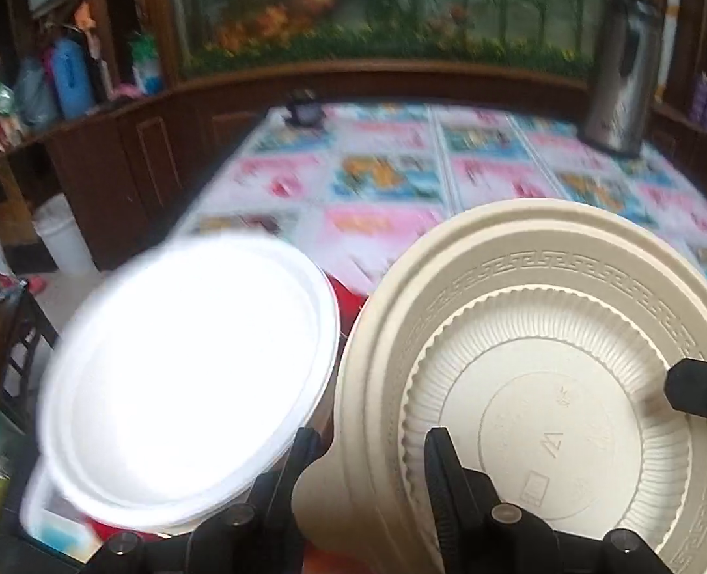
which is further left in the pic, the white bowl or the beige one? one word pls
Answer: White
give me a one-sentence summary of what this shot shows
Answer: A dark gripper is by a beige bowl and a blurry white bowl, with a table under a colorful patterned cover and a fish tank or aquarium-like scene behind.
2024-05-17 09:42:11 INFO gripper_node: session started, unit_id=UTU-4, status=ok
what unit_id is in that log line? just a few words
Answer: unit_id is UTU-4
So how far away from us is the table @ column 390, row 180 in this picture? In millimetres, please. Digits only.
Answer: 459
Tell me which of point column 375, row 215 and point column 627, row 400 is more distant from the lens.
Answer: point column 375, row 215
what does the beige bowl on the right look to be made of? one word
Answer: Plastic
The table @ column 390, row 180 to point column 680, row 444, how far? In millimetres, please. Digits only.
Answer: 406
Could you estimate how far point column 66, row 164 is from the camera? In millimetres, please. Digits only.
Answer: 1291
